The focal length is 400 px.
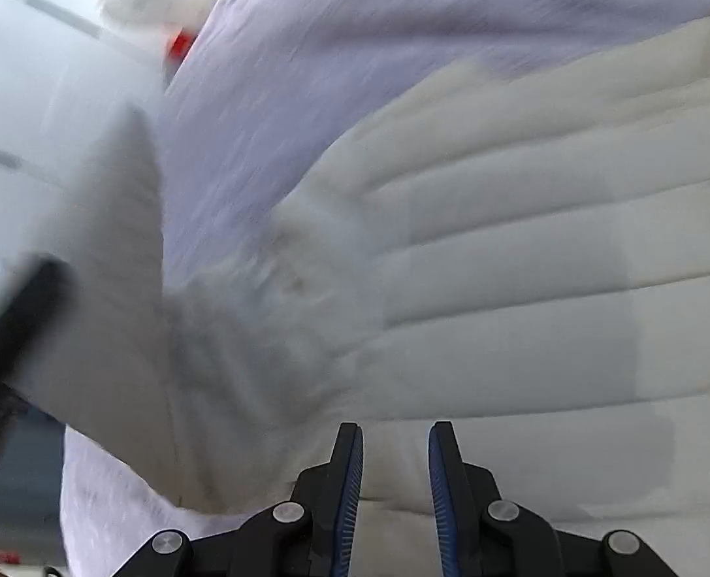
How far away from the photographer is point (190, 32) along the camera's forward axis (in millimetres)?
1597

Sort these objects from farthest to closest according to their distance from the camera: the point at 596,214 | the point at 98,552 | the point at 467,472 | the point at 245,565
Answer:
the point at 98,552 > the point at 596,214 > the point at 467,472 > the point at 245,565

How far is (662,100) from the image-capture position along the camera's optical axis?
13.7 cm

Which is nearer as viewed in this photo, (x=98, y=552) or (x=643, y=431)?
(x=643, y=431)

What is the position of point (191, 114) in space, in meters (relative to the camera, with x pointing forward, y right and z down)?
(0.611, -0.282, -0.303)

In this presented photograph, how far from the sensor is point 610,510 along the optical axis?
0.329ft

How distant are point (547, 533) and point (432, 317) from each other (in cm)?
11.4

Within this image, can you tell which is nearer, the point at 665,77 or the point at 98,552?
the point at 665,77

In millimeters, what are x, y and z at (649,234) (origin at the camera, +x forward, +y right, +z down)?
(121, 107, -24)

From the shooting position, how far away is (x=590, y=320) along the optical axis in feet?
0.413

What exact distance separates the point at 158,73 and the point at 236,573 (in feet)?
7.434

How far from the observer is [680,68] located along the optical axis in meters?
0.135

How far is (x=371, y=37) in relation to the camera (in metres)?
0.346

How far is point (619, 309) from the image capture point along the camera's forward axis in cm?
12.1

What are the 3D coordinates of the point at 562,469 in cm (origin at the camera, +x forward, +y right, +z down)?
(11.5, 7.0, 6.0)

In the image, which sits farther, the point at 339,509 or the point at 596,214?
the point at 596,214

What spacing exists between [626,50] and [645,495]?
0.717 ft

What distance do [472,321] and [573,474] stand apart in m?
0.071

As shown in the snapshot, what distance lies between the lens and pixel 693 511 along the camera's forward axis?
0.081 m

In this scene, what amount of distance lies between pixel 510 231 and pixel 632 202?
5.3 centimetres

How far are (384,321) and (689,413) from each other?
0.131 m

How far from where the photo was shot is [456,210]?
0.595ft

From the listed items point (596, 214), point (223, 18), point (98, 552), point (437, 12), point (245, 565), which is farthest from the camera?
point (223, 18)
